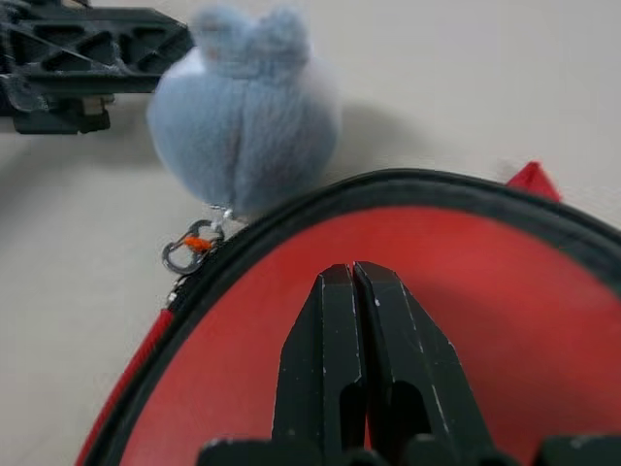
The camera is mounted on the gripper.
Check whether the distance from the camera to point [189, 443] exceeds 0.05m.
Answer:
Yes.
Can you tell me whether the orange tag located at [197, 243] or point [114, 275] is closer to the camera?
Answer:
In the depth comparison of the orange tag located at [197, 243] and point [114, 275], the closer one is the orange tag located at [197, 243].
How far does point [246, 221] lie from the point of view of this shot?
Answer:
The distance from the camera to point [246, 221] is 0.148m.
Find the distance between point [184, 89] and the camera.
Answer:
The range from the camera to point [184, 89] is 0.122m.
